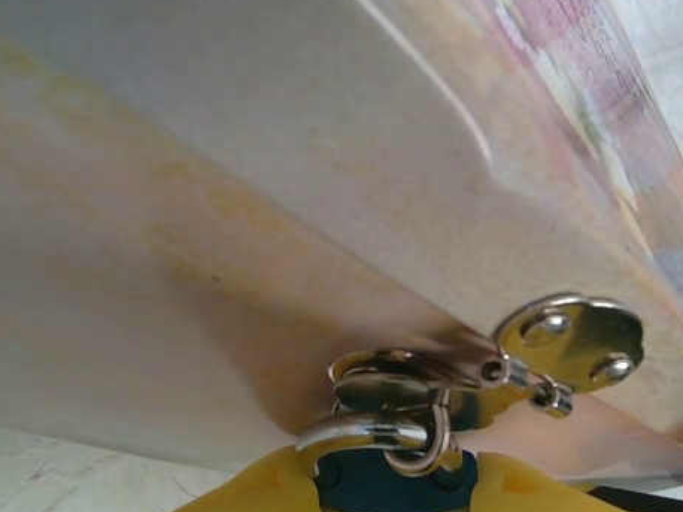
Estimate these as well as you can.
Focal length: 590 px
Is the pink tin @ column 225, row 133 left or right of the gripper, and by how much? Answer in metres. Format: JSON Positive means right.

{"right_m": -0.014}

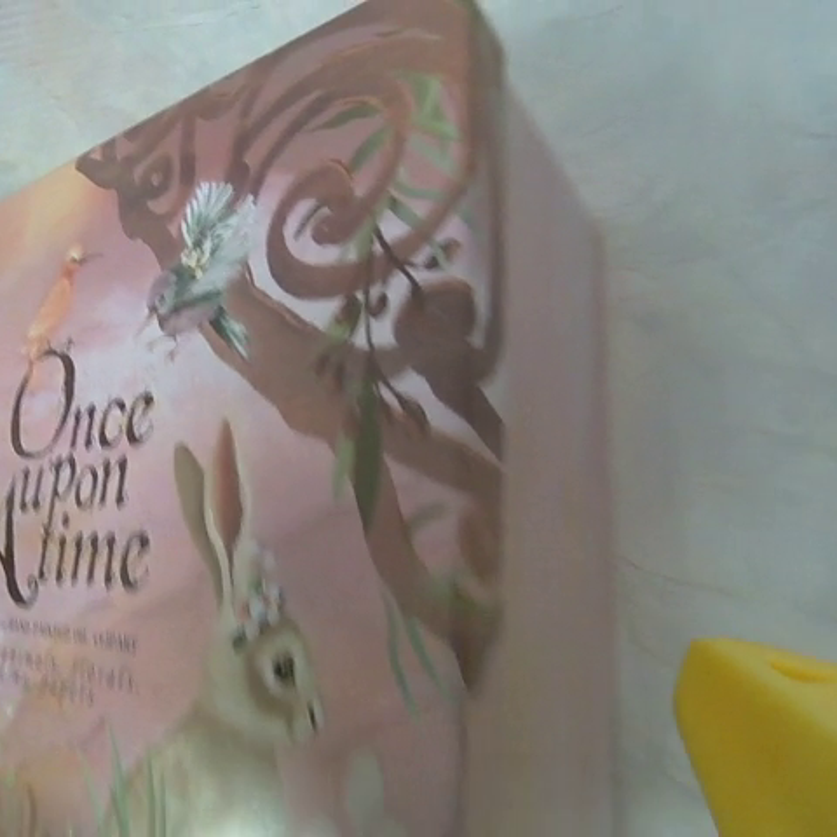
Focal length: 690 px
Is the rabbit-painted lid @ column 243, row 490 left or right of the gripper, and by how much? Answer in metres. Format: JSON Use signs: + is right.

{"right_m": -0.015}

